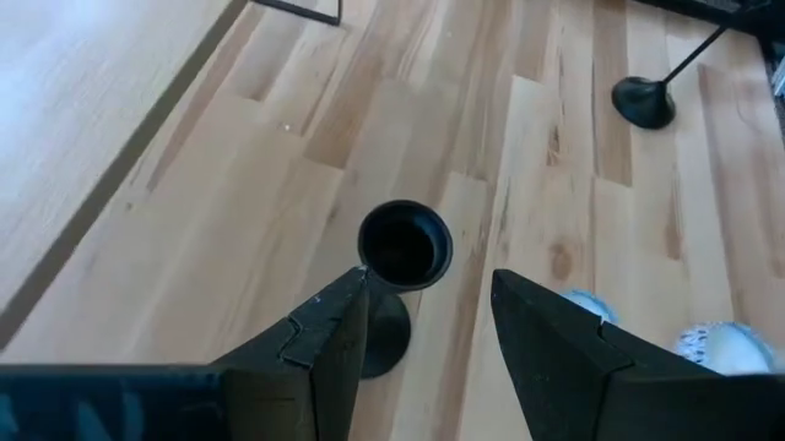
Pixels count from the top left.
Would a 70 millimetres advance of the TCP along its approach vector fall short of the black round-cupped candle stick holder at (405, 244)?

No.

